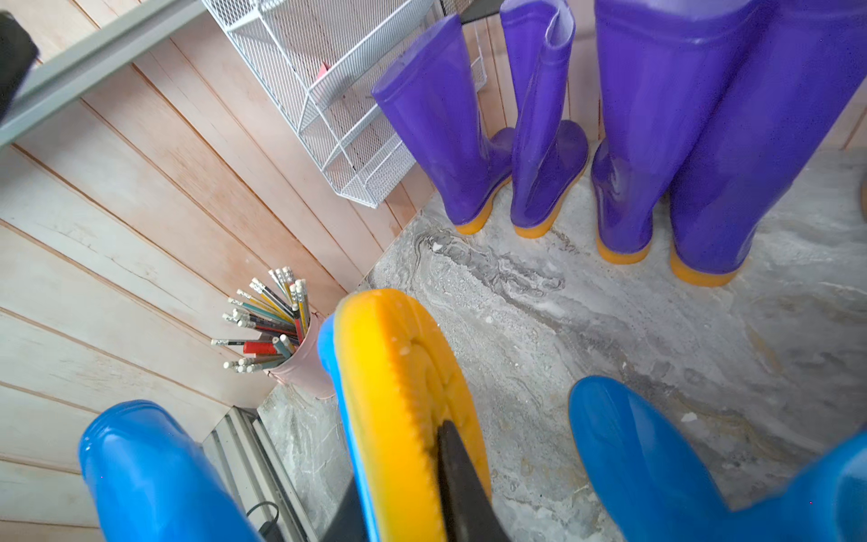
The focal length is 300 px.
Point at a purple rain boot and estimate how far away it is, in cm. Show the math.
Location: (422, 93)
Edges: (410, 47), (498, 189)
Size in the image = √((498 - 410)² + (189 - 47)²) = 167 px
Physical size ≈ 22.9 cm
Depth = focal length × physical size / size in the image = 300 × 22.9 / 167 = 41.1 cm
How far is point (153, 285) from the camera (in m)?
0.404
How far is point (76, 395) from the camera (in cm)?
38.0
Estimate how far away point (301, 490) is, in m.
0.404
